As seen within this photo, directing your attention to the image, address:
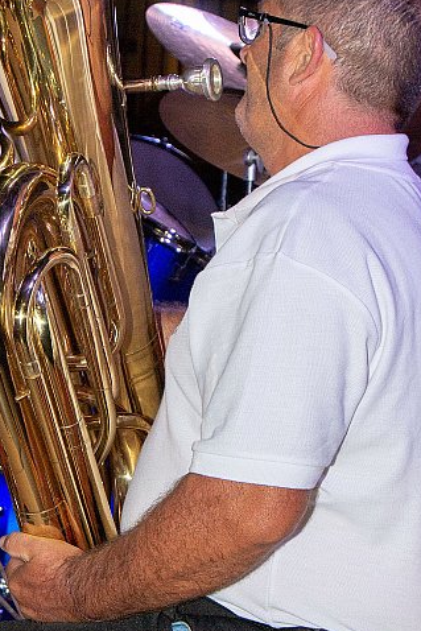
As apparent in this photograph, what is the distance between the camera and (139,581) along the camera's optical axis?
1.67m

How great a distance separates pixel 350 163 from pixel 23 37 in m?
0.60

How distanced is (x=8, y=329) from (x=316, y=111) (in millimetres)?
485

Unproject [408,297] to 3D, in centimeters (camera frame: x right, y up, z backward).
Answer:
(24, 2, -166)

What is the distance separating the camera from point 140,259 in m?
2.23

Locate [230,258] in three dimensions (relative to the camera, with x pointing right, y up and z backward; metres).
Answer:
(0.02, 0.07, -1.68)

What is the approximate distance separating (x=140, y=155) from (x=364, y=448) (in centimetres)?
206

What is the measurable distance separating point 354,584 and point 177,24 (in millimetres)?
1670

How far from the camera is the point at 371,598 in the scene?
5.56 feet

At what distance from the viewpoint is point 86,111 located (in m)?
2.13

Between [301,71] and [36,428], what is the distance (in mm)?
586

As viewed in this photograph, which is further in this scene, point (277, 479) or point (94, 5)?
point (94, 5)

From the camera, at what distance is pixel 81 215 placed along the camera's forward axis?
2.03 metres

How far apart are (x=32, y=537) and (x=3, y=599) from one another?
4.25 ft

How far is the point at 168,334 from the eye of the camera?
2295mm

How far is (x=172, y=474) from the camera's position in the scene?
176cm

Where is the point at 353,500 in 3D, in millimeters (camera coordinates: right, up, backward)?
(171, -222, -1678)

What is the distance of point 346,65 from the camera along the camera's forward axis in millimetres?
1778

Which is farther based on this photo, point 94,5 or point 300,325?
point 94,5

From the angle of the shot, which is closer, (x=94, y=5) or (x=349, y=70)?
(x=349, y=70)

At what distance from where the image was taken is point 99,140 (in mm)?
2158
